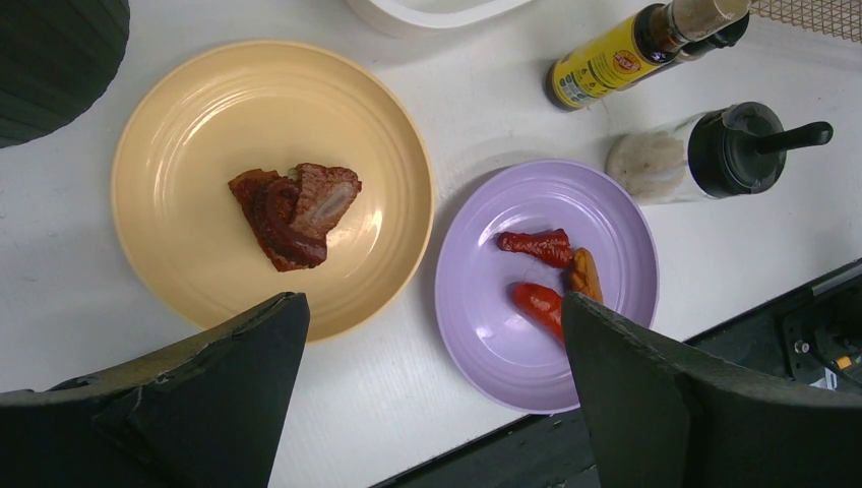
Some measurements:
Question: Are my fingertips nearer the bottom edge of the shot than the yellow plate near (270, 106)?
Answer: yes

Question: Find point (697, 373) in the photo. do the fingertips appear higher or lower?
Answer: higher

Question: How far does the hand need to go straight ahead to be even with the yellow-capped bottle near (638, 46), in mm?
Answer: 188 mm

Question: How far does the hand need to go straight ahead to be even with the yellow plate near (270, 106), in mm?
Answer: 185 mm

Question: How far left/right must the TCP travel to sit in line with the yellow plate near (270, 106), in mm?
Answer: left by 113 mm

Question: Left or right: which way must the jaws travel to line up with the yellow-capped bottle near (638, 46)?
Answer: right

